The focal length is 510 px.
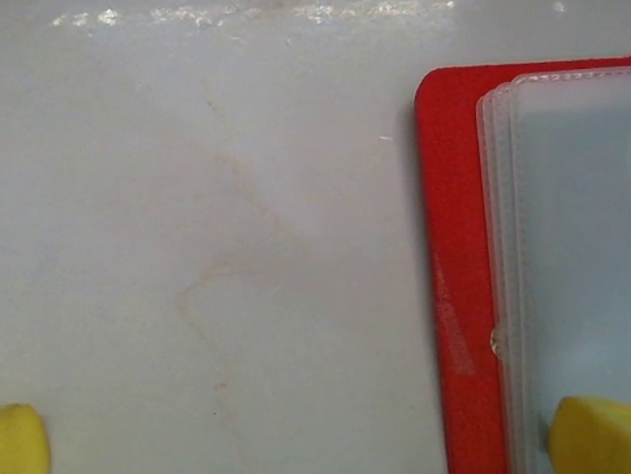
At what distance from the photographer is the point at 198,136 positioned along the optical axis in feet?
0.329

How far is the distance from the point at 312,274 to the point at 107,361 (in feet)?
0.139

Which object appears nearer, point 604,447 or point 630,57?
point 604,447

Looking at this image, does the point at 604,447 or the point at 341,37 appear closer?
the point at 604,447

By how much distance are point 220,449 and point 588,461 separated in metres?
0.063

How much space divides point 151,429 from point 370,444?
1.64 inches

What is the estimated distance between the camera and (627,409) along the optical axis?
8.7 centimetres

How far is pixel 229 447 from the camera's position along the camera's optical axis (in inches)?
3.75

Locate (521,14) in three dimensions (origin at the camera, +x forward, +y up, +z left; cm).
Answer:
(11.2, 4.8, -4.4)

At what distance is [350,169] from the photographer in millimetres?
104

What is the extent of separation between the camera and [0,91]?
96 millimetres

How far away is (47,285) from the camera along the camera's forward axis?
9.4cm

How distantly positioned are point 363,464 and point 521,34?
9.5 centimetres

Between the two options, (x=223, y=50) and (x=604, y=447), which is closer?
(x=604, y=447)

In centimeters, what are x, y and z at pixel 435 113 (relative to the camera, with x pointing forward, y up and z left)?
(10.1, 2.4, -2.3)

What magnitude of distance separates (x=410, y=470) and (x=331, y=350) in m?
0.028

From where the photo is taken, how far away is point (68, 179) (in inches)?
3.78

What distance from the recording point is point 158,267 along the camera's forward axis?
3.81 inches

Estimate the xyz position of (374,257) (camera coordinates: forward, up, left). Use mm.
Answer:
(103, -4, -11)

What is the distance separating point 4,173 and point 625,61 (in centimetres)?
12.7

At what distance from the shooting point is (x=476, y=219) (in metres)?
0.100
